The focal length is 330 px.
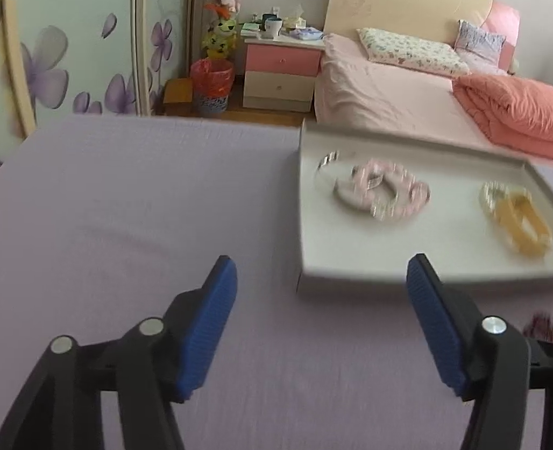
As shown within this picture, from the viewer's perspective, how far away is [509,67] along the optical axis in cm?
185.3

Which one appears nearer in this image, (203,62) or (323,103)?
(323,103)

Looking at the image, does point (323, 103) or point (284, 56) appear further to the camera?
point (284, 56)

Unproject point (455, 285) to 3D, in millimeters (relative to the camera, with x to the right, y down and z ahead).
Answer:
(131, 49, 218)

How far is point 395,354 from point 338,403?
0.055 m

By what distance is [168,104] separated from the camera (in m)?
1.532

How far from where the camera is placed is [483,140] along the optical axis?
3.696ft

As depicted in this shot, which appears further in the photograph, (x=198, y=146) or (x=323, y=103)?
(x=323, y=103)

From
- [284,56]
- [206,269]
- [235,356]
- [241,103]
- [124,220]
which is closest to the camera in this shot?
[235,356]

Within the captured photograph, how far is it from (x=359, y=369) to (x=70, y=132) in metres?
0.422

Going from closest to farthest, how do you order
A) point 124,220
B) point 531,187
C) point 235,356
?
point 235,356 → point 124,220 → point 531,187

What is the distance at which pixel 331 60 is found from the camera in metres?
1.585

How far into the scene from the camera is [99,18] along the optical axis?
84.5cm

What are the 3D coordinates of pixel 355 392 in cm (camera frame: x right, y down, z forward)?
(4.7, 10.9, 19.0)

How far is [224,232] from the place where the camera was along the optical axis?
27.8 centimetres

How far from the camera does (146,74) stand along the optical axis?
1.306 m

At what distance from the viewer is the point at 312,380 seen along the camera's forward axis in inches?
7.69

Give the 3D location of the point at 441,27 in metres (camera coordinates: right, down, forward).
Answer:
(1.103, -1.332, 1.751)

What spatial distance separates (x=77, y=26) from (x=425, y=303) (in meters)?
1.105

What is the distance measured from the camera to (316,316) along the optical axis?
0.230 meters

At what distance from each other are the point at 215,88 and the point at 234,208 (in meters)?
1.642

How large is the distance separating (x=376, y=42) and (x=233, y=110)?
0.939 meters

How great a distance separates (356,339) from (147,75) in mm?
1487
